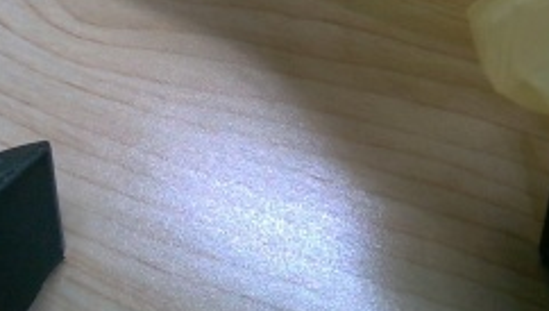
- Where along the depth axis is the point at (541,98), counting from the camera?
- 3.4 inches
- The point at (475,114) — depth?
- 4.4 inches
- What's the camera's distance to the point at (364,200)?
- 4.1 inches
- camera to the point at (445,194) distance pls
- 4.1 inches
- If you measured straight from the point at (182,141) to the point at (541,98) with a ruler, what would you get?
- 2.7 inches
